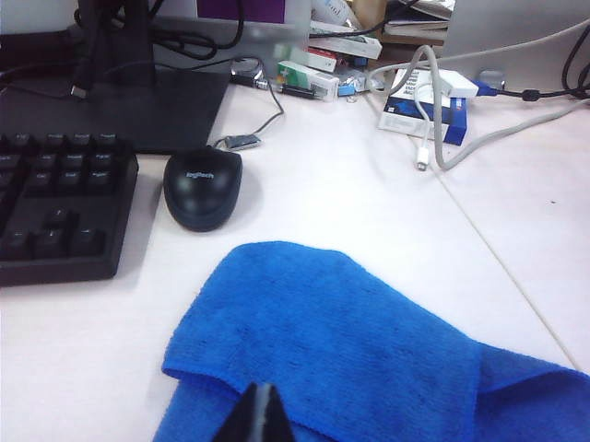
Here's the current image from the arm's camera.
[request] For the spot at pixel [127, 25] and the spot at pixel [121, 253], which is farther from the camera?
[reply] spot at pixel [127, 25]
[request] How far off is the spot at pixel [262, 296] from the spot at pixel [121, 253], in centimetres? Number only.
[reply] 11.9
[request] Is the spot at pixel [122, 258] nearer than 50 cm to the camera or not? Write 1 for yes and 0 for no.
[reply] 1
[request] Which is at less depth: the spot at pixel [202, 69] or the spot at pixel [573, 371]?
[reply] spot at pixel [573, 371]
[request] At what distance from the camera does the spot at pixel [16, 63] appear, in centimetres? Number only.
[reply] 49.6
[request] Is the spot at pixel [262, 296] out past 40 cm from the camera? Write 1 for yes and 0 for no.
[reply] 0
